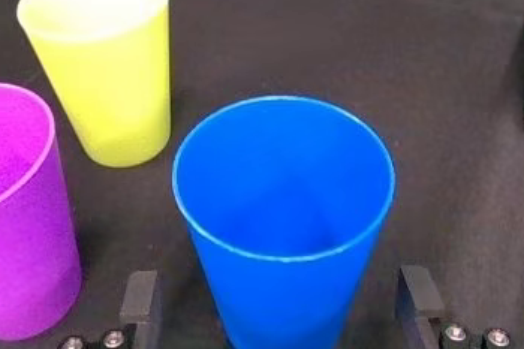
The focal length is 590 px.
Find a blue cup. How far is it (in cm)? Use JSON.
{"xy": [283, 181], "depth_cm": 21.1}
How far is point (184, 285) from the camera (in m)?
0.23
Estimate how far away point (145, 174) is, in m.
0.28
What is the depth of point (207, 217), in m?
0.20
